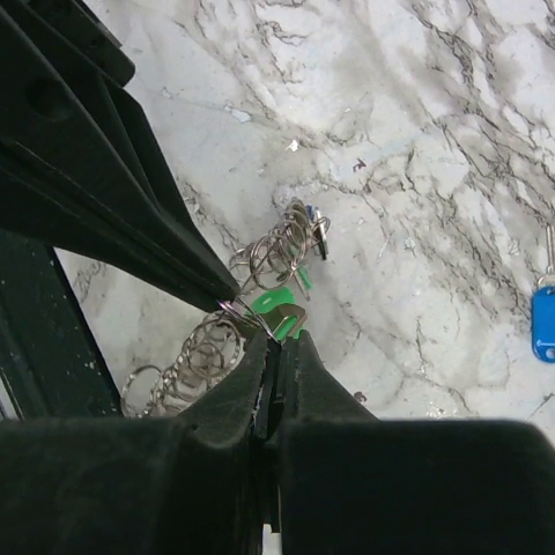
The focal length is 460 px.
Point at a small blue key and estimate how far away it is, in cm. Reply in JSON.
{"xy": [550, 301], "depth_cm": 28.7}
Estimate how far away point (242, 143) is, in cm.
30.4
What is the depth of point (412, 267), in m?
0.30
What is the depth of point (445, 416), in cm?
28.9
